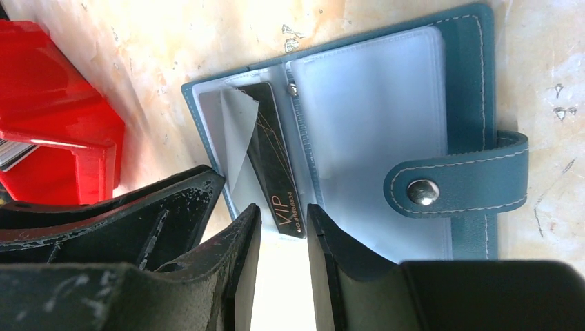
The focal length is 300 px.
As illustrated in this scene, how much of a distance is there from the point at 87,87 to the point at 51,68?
32mm

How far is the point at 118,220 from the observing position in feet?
0.504

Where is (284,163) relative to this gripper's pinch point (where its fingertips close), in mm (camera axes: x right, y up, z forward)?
(0, 22, 11)

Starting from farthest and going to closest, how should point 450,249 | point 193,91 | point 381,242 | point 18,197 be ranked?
point 18,197 > point 193,91 > point 381,242 > point 450,249

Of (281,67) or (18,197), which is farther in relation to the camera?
(18,197)

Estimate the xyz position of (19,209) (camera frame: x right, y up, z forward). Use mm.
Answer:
(-153, -23, 165)

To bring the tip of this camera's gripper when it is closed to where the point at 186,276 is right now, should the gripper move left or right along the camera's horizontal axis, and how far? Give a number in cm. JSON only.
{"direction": "left", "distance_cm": 1.9}

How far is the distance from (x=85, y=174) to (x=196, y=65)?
154 millimetres

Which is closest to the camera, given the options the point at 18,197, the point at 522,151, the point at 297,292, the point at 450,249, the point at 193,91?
the point at 522,151

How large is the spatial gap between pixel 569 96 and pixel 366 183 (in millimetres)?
75

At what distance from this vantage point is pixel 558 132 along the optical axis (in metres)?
0.093

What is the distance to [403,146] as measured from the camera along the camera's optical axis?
0.119 m

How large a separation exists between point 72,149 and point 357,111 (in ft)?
0.705

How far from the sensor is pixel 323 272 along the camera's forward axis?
8.8 cm

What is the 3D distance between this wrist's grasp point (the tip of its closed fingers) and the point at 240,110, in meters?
0.057

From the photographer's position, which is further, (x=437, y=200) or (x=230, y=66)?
(x=230, y=66)

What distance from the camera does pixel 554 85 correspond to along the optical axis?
89mm

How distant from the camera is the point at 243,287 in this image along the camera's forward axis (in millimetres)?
94

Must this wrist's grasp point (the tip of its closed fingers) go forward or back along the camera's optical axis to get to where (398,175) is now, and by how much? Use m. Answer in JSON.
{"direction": "back", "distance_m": 0.046}

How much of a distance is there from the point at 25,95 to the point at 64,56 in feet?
0.249

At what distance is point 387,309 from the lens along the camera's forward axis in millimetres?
44

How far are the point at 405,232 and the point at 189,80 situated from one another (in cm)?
15.2

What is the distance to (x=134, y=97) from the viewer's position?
0.232m

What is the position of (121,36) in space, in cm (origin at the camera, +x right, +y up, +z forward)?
(-12.2, 9.3, 21.0)

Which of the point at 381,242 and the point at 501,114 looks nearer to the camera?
the point at 501,114

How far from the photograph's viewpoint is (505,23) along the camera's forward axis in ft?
0.294

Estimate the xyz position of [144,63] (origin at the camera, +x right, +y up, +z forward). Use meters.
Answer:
(-0.103, 0.072, 0.206)
